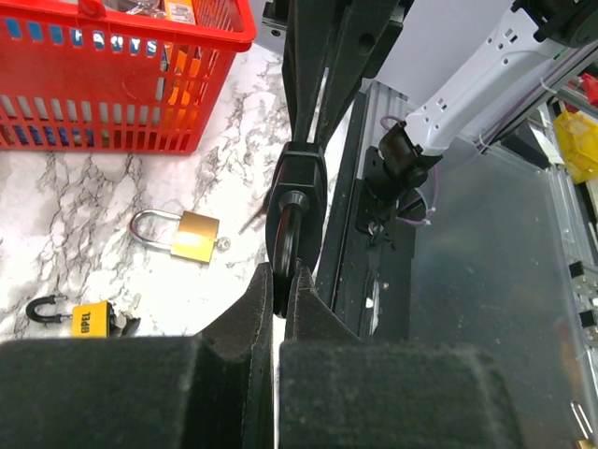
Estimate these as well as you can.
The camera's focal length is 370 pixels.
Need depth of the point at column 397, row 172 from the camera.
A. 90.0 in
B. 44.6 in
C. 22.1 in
C
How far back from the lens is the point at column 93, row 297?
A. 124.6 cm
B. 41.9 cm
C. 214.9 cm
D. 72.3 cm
B
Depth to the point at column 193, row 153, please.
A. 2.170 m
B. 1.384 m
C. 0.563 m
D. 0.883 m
C
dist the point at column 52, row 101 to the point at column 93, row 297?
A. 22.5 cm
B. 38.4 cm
A
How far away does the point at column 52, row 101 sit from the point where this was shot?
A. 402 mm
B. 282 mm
A
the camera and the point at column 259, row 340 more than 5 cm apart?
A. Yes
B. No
A
